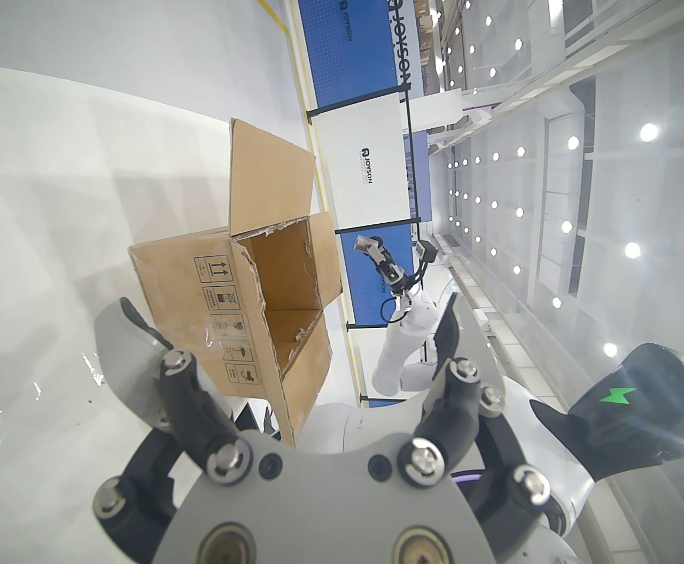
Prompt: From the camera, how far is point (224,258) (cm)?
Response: About 30.0 cm from the camera.

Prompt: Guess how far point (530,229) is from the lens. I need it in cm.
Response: I'd estimate 528.7 cm.

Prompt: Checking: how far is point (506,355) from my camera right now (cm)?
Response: About 550.3 cm.

